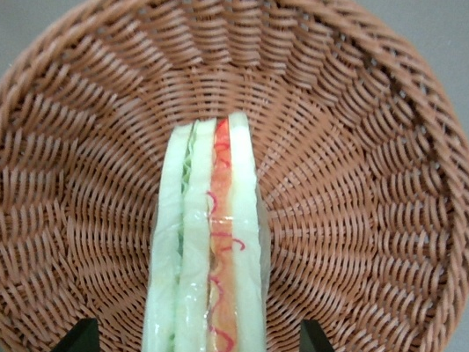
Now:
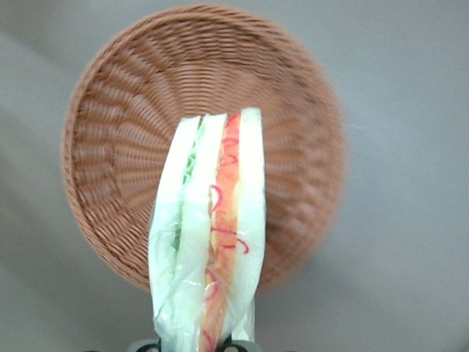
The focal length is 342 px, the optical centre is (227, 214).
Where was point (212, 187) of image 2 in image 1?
moved
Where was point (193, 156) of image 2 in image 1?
moved
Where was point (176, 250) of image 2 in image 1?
moved
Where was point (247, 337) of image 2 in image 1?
moved
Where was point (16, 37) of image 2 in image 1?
out of view
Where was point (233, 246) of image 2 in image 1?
moved
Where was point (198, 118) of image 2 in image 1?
moved
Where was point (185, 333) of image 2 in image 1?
moved
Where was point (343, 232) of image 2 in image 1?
out of view
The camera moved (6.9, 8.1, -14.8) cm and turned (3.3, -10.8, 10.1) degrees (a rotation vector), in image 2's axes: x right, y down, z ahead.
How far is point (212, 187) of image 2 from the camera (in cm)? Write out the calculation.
Match in image 1: it moved, so can't triangulate
Depth ~ 15.6 cm
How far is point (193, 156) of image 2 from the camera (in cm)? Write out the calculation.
Match in image 1: it moved, so can't triangulate
Depth ~ 16.9 cm
